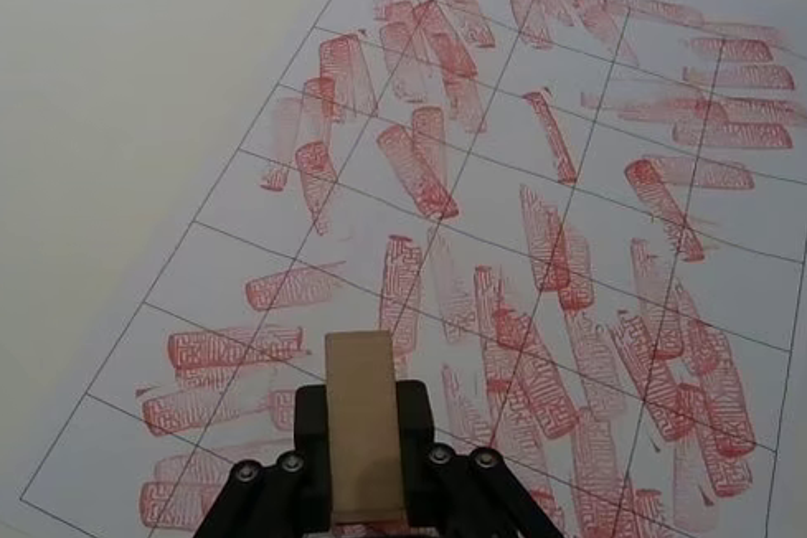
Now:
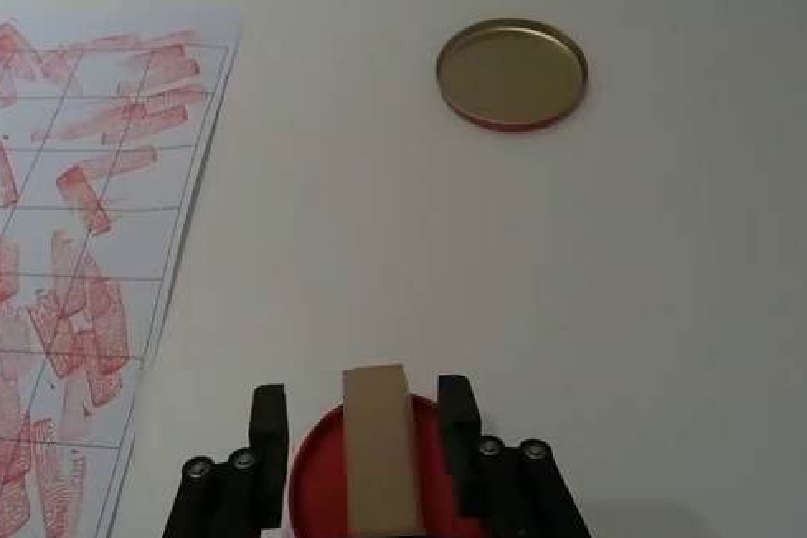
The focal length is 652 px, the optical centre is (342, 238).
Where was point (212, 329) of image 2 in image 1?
out of view
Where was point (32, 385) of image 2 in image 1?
[629, 437]
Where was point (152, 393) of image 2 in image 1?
[794, 505]
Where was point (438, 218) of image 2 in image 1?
out of view
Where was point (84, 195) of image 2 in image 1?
[664, 202]
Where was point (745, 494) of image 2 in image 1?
out of view
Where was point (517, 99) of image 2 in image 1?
out of view
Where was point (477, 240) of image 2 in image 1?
out of view
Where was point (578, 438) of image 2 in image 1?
out of view
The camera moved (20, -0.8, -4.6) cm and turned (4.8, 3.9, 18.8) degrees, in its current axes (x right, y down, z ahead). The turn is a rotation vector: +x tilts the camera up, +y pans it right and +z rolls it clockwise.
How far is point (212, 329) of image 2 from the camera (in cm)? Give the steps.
Match in image 1: out of view, so can't triangulate
Depth ≈ 23.9 cm
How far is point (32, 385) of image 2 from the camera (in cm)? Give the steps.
Match in image 1: (629, 437)
Lens distortion: small
Without the rotation = (629, 437) rotated by (-4.8, -3.9, -18.8) degrees = (641, 394)
Shift in x = 641 − 32 = 609 px
Pixels from centre = 641 − 342 = 299 px
Depth = (focal length × move right − pixels from centre × move ahead) / shift = (652 × 20 − 299 × (-4.6)) / 609 = (13040 − (-1375.4)) / 609 = 14415.4 / 609 = 23.7 cm
